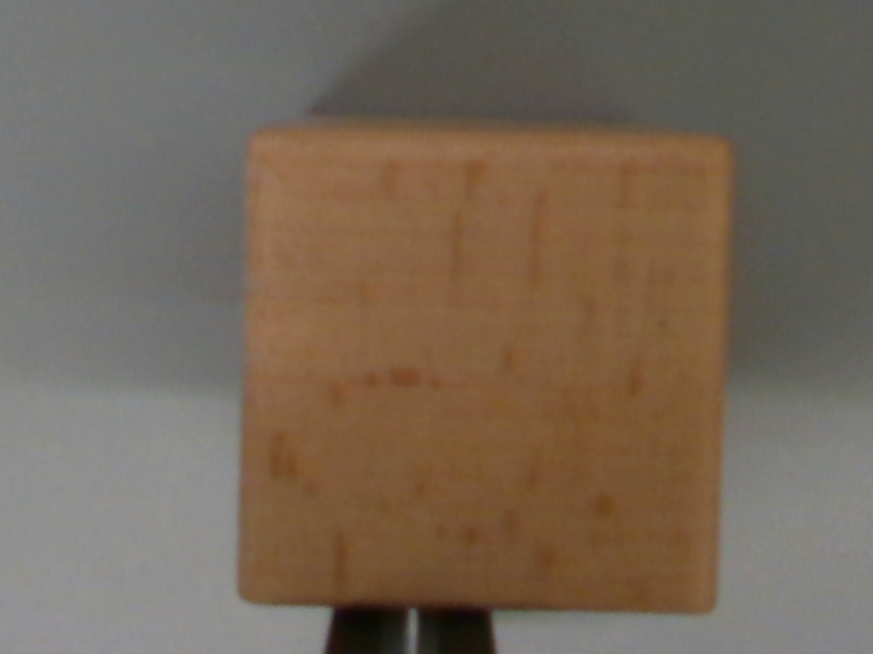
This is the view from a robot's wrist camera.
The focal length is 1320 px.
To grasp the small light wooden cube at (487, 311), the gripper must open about 4.1 cm.
